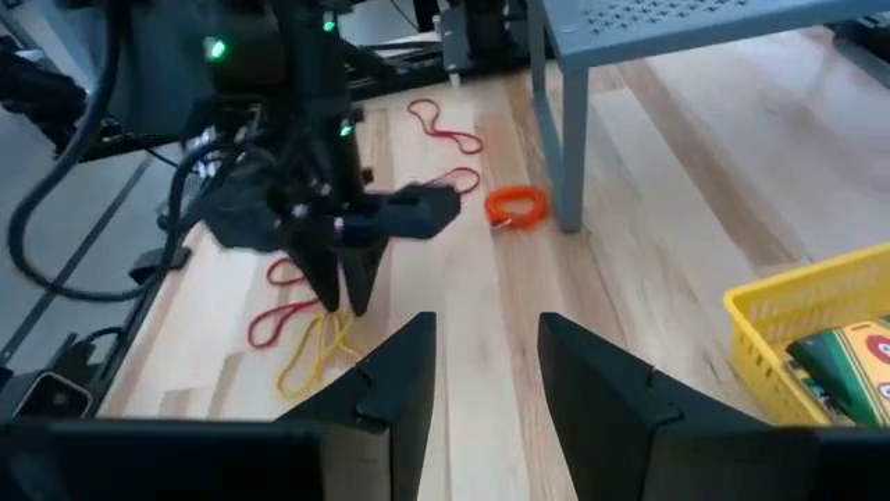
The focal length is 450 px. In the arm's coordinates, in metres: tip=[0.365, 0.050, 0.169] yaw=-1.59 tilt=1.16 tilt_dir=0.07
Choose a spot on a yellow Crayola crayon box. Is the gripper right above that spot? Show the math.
Yellow Crayola crayon box: at (842, 354)
Going straight down, the gripper lands: below the image
Offset right in the image ≈ 0.159 m
Offset up in the image ≈ 0.055 m
Image right, in the arm's axes = (cos(yaw), sin(yaw)) = (cos(-1.59), sin(-1.59)) = (-0.019, -1.000)
Image up, in the arm's axes = (-sin(yaw), cos(yaw)) = (1.000, -0.019)
Move = offset right × image right + offset up × image up = 0.159 × (-0.019, -1.000) + 0.055 × (1.000, -0.019) = (0.052, -0.160) m
New position = tip + move = (0.365, 0.050) + (0.052, -0.160) = (0.417, -0.110) m
Distance to move = √(0.052² + (-0.160)²) = 0.168 m
Lined up (within 0.02 m)? 0.168 ≥ 0.02, so no
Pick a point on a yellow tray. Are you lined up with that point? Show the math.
Yellow tray: at (829, 294)
Going straight down, the gripper lands: below the image
Offset right in the image ≈ 0.177 m
Offset up in the image ≈ 0.094 m
Image right, in the arm's axes = (cos(yaw), sin(yaw)) = (cos(-1.59), sin(-1.59)) = (-0.019, -1.000)
Image up, in the arm's axes = (-sin(yaw), cos(yaw)) = (1.000, -0.019)
Move = offset right × image right + offset up × image up = 0.177 × (-0.019, -1.000) + 0.094 × (1.000, -0.019) = (0.091, -0.179) m
New position = tip + move = (0.365, 0.050) + (0.091, -0.179) = (0.456, -0.129) m
Distance to move = √(0.091² + (-0.179)²) = 0.201 m
Lined up (within 0.02 m)? 0.201 ≥ 0.02, so no
